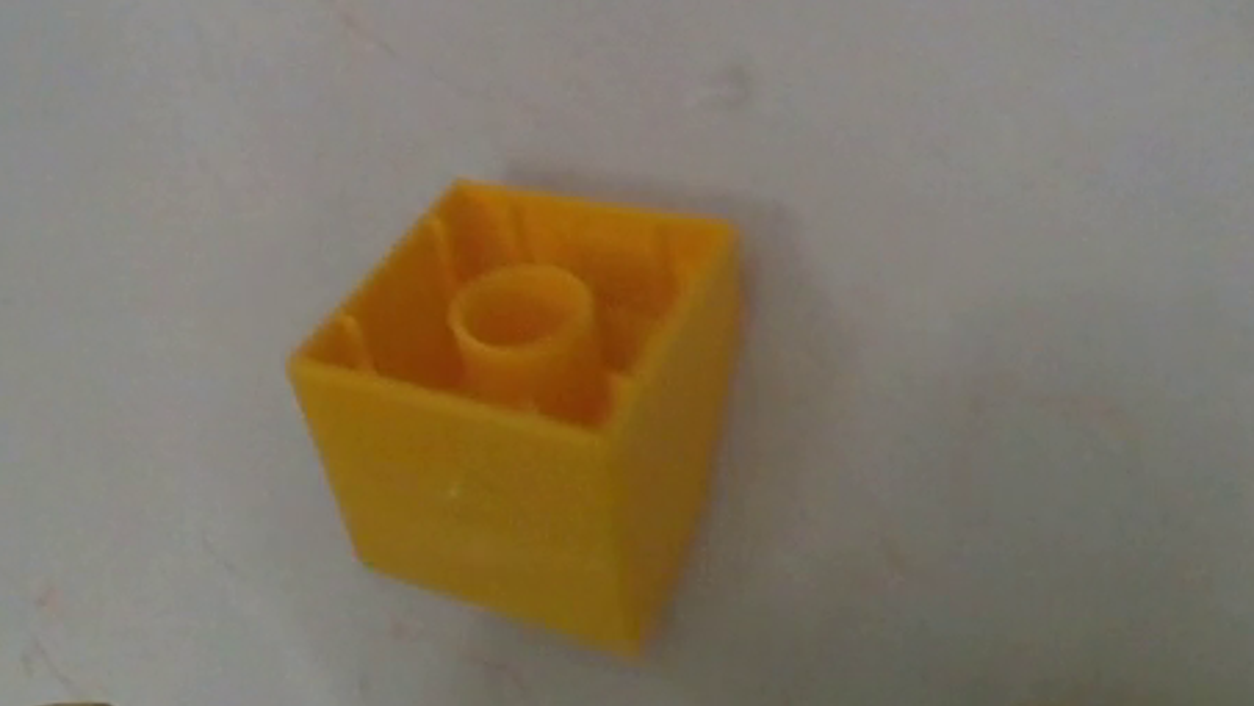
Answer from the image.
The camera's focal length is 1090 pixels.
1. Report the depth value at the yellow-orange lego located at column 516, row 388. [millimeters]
96 millimeters
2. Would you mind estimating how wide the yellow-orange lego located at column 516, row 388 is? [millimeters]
41 millimeters
